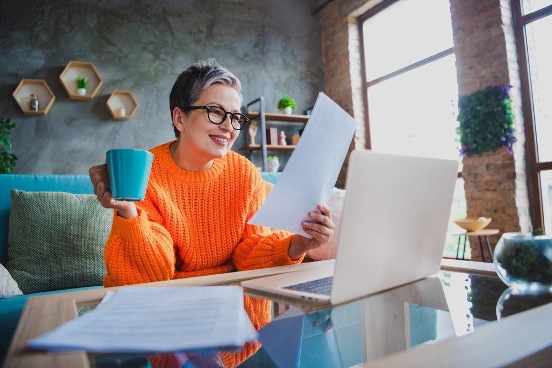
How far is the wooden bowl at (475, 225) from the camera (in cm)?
322.3
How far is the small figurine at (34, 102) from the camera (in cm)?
391.6
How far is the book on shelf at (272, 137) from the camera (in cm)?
502.0
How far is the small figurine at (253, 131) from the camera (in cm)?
492.2
